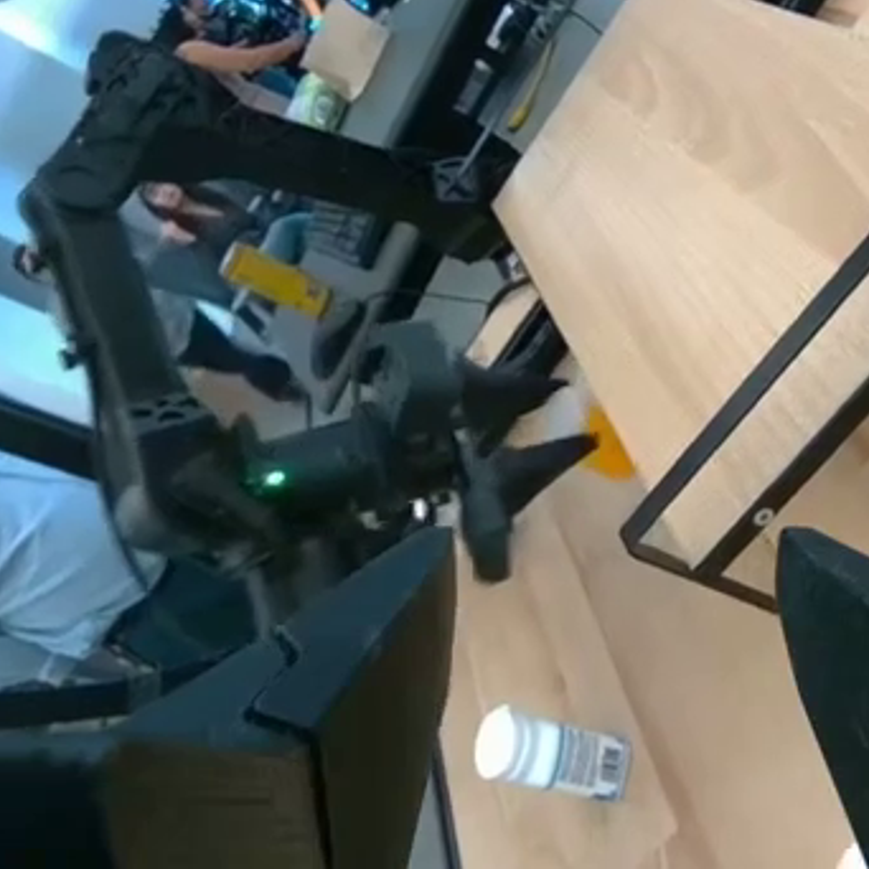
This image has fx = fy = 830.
- What is the forward (approach-axis) distance from the jaw tips to the white bottle seen at 534,753? Reply in plain English.
- For the fingertips to be even with the white bottle seen at 534,753, the arm must advance 27.3 centimetres.
- The white bottle seen at 534,753 is on the left or the right of the end effector? Reply in plain English.
- The white bottle seen at 534,753 lies to the gripper's left.
- In the camera's picture, would you move the gripper up or down to point at the white bottle seen at 534,753? Reply in plain English.
- For pointing at the white bottle seen at 534,753, the required shift in the wrist image is down.
